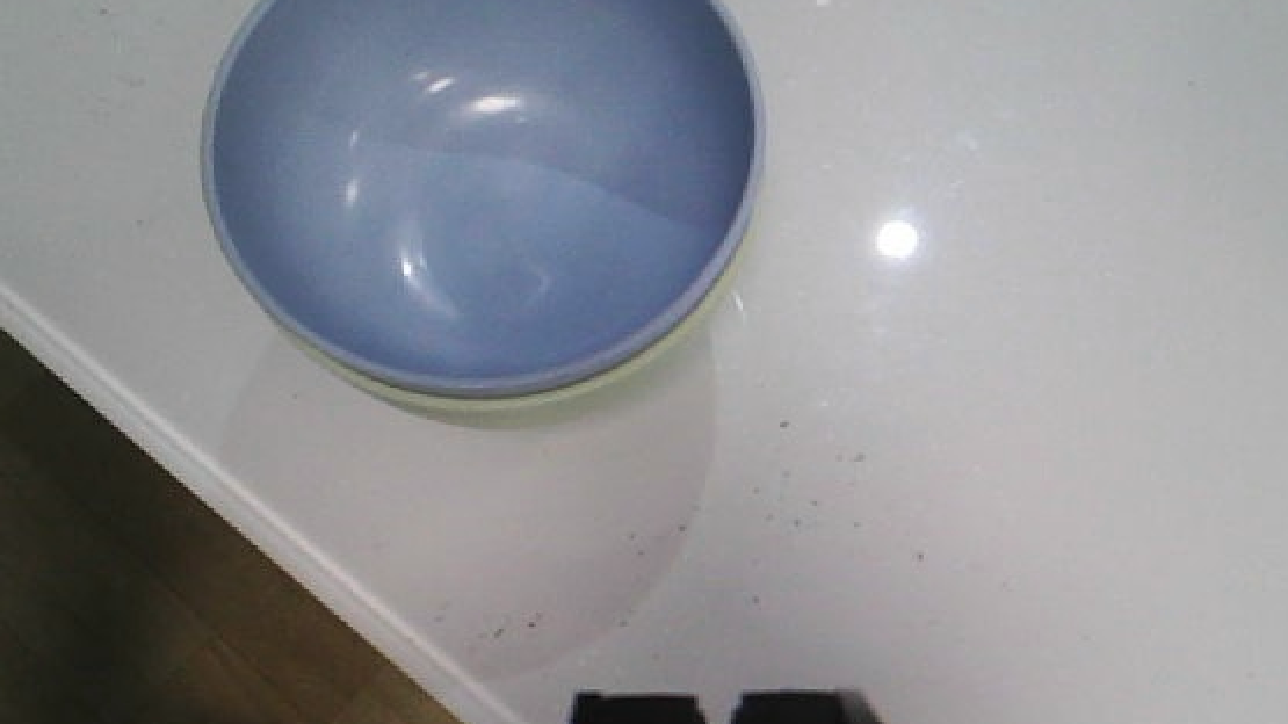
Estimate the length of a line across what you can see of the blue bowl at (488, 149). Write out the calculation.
True size: about 13.3 cm
Edges: (205, 170), (750, 170)
Apparent size = 750 - 205 = 545 px
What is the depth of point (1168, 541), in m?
0.317
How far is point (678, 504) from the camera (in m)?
0.322
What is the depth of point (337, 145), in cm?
31.4
